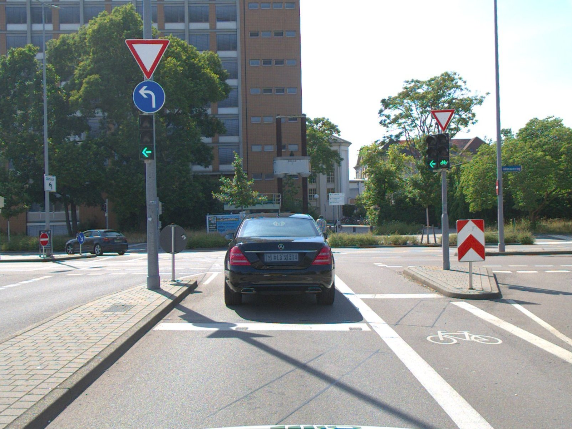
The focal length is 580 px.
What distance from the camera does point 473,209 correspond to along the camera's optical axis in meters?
43.8

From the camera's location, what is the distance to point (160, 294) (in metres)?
10.2

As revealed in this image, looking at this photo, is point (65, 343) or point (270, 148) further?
point (270, 148)

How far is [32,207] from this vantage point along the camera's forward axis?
5424 centimetres

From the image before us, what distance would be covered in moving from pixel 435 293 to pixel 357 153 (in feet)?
217

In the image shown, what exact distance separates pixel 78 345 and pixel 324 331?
3.09m

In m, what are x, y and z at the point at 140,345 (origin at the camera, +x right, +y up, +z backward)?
(-1.70, -1.45, -6.75)

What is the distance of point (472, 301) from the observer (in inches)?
409

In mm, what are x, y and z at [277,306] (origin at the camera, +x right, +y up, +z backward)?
(-138, -1448, -9533)

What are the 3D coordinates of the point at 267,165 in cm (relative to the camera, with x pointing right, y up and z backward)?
(-252, 623, -7674)

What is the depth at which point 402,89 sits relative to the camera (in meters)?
64.3

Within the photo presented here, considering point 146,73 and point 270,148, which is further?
point 270,148

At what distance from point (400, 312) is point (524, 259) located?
10.8m

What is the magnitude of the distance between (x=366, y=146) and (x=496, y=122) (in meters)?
53.4

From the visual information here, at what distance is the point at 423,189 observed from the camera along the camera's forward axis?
36.2m

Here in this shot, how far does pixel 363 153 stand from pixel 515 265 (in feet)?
202

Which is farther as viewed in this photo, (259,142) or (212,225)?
(259,142)

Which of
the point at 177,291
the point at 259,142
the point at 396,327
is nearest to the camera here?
the point at 396,327

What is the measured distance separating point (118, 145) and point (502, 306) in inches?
1689

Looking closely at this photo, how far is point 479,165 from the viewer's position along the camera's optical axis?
1715 inches

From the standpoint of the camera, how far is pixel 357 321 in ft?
27.4

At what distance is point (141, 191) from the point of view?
47457 mm

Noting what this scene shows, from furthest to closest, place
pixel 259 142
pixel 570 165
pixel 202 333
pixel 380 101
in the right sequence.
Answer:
pixel 259 142 > pixel 380 101 > pixel 570 165 > pixel 202 333
